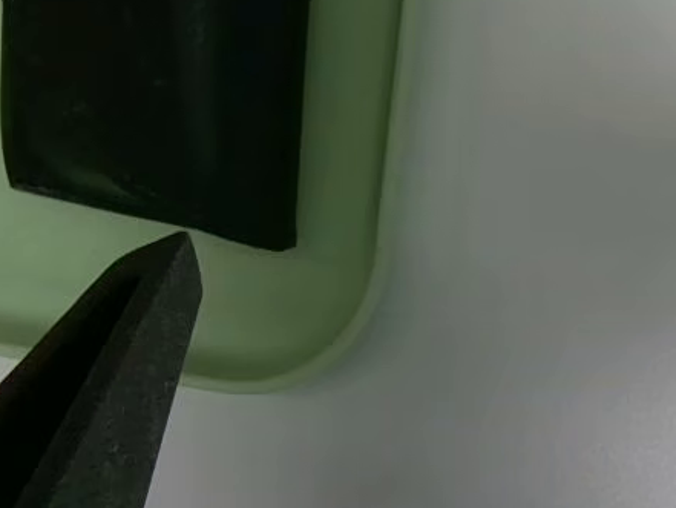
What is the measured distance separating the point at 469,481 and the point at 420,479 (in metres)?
0.012

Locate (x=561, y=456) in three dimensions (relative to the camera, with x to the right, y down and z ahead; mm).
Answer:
(51, 46, 219)

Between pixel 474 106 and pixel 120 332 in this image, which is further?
pixel 474 106

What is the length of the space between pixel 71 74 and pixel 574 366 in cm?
12.3

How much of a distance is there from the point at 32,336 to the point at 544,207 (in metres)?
0.128

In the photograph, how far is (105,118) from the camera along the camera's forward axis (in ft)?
0.706

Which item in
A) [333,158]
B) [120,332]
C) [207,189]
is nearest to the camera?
[120,332]

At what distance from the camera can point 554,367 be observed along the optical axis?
0.219 m

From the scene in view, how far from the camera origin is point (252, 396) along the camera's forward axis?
240 millimetres

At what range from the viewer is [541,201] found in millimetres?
218

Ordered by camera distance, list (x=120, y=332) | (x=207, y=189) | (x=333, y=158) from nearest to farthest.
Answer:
(x=120, y=332) → (x=207, y=189) → (x=333, y=158)

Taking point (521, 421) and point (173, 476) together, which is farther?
point (173, 476)

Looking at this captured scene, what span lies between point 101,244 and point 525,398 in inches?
4.21

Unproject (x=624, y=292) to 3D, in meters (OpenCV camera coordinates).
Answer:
(0.063, 0.008, 0.214)

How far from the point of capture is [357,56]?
0.228 metres

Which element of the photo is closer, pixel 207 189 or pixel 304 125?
pixel 207 189

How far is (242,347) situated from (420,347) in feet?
0.139

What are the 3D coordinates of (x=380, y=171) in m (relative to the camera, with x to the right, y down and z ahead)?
(0.010, -0.018, 0.228)

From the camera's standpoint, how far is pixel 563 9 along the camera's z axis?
0.708 feet

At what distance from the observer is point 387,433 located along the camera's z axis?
0.231 m

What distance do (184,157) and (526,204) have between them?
0.241ft

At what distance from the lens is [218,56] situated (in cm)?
20.3

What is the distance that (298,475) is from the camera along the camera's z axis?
238 millimetres
